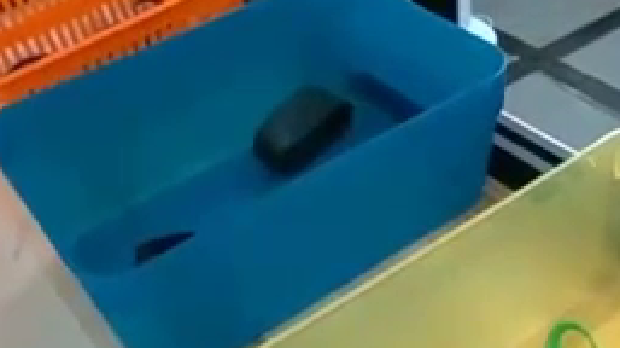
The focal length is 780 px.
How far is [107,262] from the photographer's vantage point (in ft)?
1.153

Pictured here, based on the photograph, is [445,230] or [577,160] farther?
[445,230]

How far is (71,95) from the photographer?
34.4cm

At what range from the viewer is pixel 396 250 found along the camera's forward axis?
324mm

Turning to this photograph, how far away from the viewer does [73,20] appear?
0.492 metres

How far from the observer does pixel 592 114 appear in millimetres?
1764

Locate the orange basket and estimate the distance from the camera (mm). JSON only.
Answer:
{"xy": [75, 3], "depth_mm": 492}

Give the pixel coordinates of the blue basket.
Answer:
(220, 223)

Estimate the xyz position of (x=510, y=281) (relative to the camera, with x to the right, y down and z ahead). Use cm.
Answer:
(6.9, 3.7, 26.3)

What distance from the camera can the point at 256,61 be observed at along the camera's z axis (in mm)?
387

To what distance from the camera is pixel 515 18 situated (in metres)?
2.158

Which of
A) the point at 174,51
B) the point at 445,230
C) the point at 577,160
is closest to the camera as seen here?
the point at 577,160

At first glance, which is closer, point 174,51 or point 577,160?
point 577,160

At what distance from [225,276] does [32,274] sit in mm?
121

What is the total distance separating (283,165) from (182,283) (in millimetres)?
120

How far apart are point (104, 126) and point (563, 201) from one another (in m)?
0.201

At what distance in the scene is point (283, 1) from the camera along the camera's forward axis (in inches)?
15.04

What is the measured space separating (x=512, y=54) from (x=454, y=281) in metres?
1.859

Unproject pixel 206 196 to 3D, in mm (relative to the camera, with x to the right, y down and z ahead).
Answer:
(-48, 12, 376)
